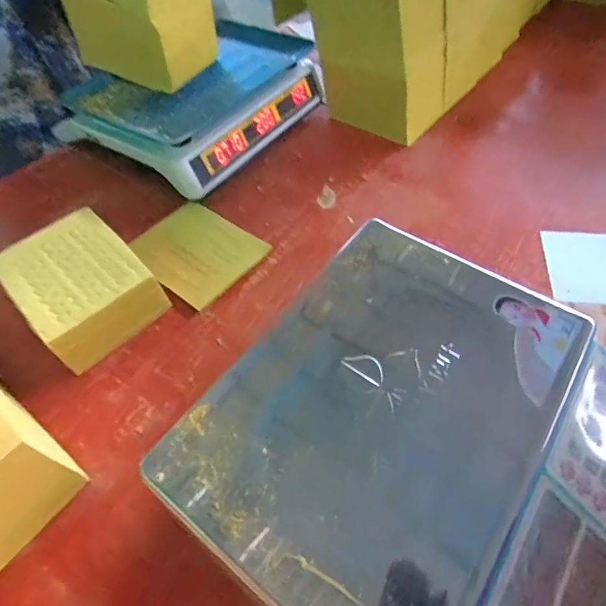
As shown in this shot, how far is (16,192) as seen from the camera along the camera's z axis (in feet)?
2.295

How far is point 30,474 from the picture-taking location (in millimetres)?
399

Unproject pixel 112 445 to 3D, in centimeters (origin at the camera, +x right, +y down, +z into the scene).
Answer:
(-17.5, 13.0, 47.1)

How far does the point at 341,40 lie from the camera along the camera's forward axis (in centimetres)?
58.1

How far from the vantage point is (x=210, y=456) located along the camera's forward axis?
0.343 m

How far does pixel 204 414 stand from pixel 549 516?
255 millimetres

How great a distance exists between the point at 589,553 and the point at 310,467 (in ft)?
0.667

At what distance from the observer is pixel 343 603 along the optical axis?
0.287 meters

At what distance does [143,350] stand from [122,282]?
0.256ft

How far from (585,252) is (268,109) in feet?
1.593

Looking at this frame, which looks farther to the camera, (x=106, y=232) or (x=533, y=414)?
(x=106, y=232)

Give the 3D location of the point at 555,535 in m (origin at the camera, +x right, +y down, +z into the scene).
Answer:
(0.174, 0.158, 0.315)

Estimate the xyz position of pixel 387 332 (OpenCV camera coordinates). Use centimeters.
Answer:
(7.2, 2.4, 37.8)

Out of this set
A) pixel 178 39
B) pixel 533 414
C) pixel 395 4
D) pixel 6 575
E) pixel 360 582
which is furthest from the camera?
pixel 178 39

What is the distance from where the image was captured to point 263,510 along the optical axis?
1.046ft

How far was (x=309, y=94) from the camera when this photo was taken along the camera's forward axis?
0.707 metres

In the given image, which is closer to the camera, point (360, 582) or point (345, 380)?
point (360, 582)

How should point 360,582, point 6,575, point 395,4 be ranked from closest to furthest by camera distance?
point 360,582 → point 6,575 → point 395,4

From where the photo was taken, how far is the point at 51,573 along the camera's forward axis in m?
0.418

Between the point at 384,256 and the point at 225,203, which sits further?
the point at 225,203

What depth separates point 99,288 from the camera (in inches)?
19.77

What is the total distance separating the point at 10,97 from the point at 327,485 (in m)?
0.813

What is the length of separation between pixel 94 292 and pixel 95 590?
0.257m
